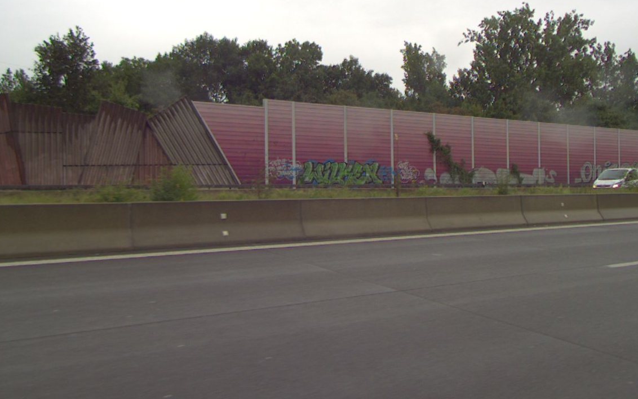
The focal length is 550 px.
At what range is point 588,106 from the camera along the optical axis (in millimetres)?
64911

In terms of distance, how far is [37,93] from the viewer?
34013mm

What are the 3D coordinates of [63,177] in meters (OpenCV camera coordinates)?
(-13.51, -1.12, 28.82)

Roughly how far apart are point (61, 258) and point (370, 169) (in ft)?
104

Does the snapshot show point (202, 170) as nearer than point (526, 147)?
Yes

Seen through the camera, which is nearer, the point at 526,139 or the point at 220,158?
the point at 220,158

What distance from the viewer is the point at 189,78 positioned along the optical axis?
228ft

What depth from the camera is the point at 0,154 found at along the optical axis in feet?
88.4

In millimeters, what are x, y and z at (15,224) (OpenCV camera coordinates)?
(-4885, 382, 8776)

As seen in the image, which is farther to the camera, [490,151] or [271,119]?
[490,151]

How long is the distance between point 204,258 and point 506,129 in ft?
138

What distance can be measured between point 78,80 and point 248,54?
37498mm

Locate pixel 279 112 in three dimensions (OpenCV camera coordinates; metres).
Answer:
(-2.59, -5.40, 35.34)

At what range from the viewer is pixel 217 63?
68603mm

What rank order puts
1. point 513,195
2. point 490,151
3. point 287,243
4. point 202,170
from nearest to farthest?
point 287,243, point 513,195, point 202,170, point 490,151

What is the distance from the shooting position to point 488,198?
48.5 feet

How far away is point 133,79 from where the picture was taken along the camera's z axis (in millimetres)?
63605

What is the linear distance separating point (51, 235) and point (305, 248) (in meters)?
4.25

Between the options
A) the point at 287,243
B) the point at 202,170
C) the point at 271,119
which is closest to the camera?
the point at 287,243

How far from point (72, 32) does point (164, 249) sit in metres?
31.6

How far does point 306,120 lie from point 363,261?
28.5 meters

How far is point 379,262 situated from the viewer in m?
8.60

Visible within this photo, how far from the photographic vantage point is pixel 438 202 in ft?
45.4
